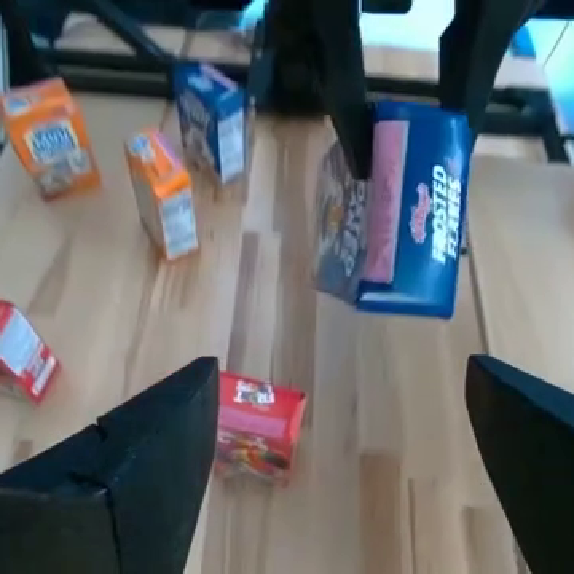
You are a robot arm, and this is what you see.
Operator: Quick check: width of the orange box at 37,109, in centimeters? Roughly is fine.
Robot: ~7 centimeters.
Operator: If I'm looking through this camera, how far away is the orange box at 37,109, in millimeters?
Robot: ~524 millimeters.
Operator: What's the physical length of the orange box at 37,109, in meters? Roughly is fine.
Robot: ~0.13 meters.
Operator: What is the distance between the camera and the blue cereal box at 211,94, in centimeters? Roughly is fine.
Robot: ~55 centimeters.
